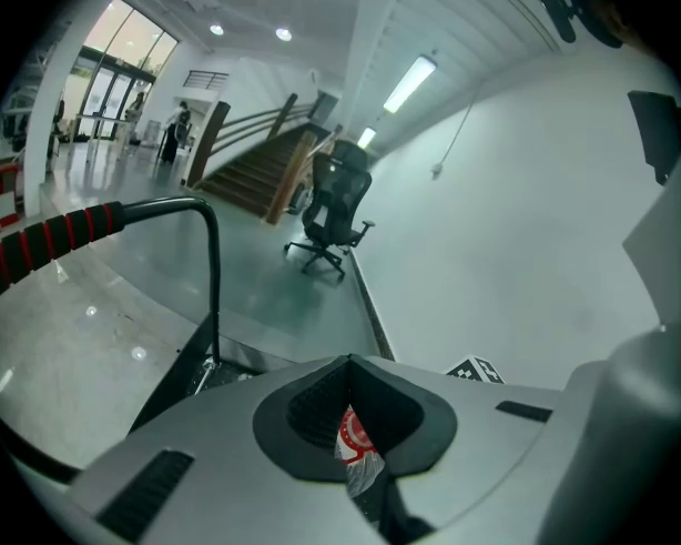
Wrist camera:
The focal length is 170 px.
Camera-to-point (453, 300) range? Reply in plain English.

About 72.4cm from the camera.

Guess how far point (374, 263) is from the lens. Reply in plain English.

Depth: 167.4cm.

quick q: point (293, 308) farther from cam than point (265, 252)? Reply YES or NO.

NO

